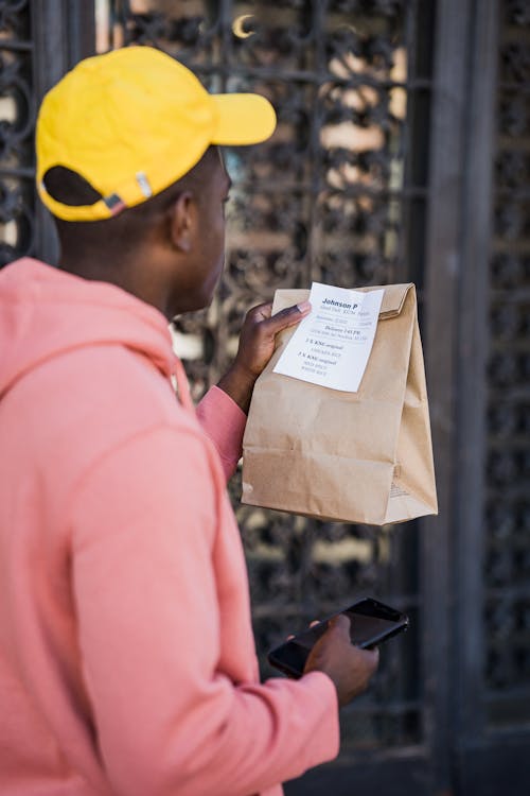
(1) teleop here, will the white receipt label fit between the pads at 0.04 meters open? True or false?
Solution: False.
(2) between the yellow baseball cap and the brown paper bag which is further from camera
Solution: The brown paper bag.
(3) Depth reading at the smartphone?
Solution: 1.4 meters.
